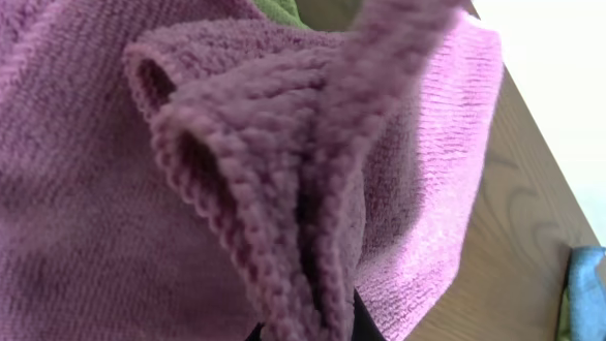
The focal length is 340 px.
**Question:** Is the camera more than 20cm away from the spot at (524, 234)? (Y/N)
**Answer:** Y

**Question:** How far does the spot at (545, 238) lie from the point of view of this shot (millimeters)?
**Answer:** 465mm

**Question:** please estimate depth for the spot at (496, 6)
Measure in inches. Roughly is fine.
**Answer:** 12in

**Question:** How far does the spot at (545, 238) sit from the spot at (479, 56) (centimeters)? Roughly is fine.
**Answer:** 42cm

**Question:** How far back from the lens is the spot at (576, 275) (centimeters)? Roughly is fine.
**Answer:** 53cm

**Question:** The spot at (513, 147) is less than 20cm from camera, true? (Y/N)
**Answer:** N

